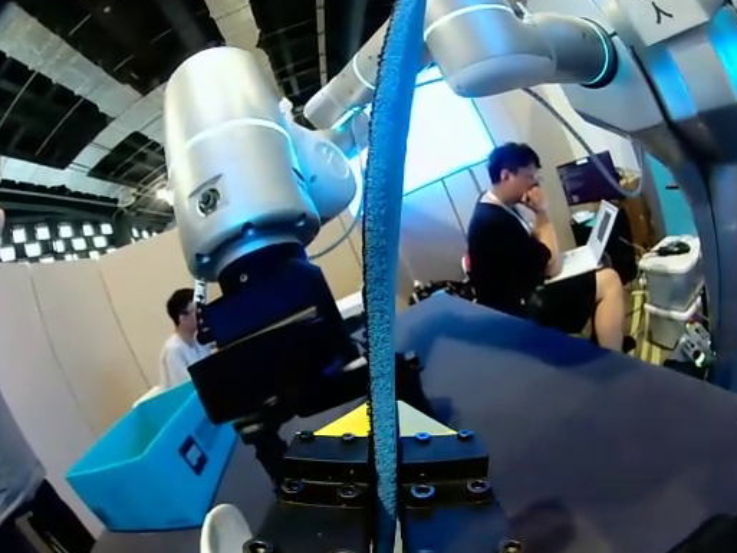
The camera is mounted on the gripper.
the spot at x=335, y=53 z-depth: 3.9 m
3D distance between the spot at x=153, y=364 and the spot at x=270, y=188: 2.6 m
the spot at x=175, y=287 minus the spot at x=226, y=135 depth: 2.1 m
additional distance the spot at x=153, y=364 beyond the spot at x=187, y=290: 0.4 m
Euclidean the spot at x=187, y=290–the spot at x=335, y=53: 4.3 m
